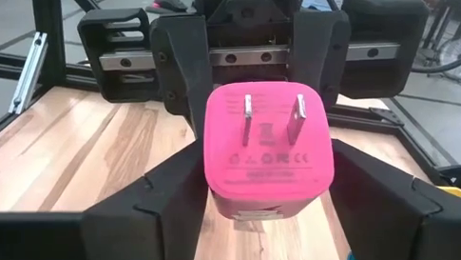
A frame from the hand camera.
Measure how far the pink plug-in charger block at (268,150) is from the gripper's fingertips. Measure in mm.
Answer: 25 millimetres
